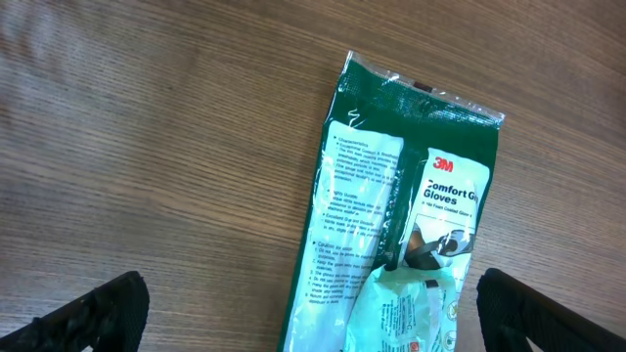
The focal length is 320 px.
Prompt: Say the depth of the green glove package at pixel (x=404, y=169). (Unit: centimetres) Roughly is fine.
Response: 21 centimeters.

